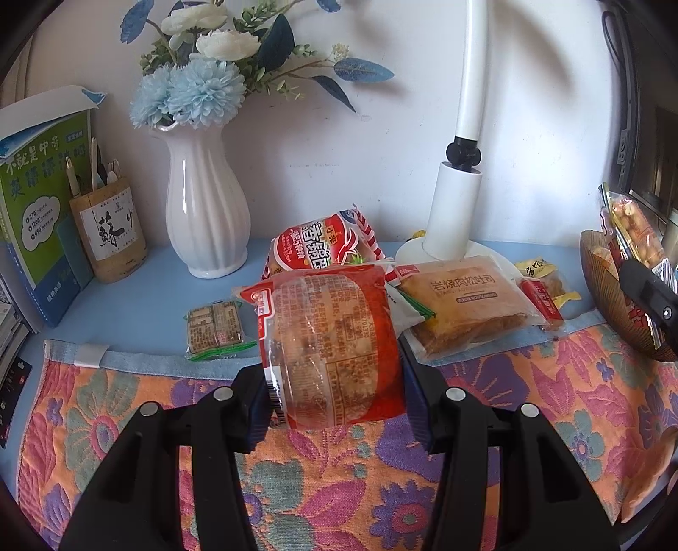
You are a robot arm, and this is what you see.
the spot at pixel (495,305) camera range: 17.7 centimeters
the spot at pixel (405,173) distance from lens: 29.5 centimeters
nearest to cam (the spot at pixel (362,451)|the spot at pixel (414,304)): the spot at pixel (362,451)
